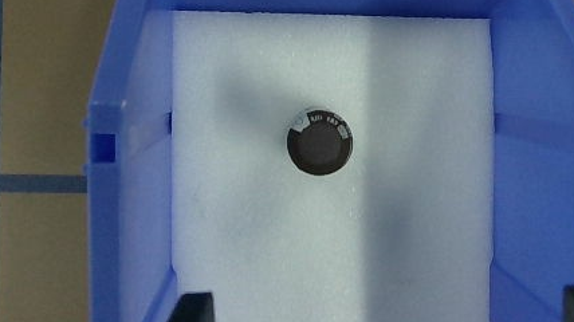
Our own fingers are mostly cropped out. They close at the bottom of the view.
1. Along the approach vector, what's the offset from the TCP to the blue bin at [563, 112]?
12.6 centimeters.
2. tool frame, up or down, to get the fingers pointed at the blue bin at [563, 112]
Up.
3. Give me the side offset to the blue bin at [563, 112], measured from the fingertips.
Right by 9.1 centimeters.
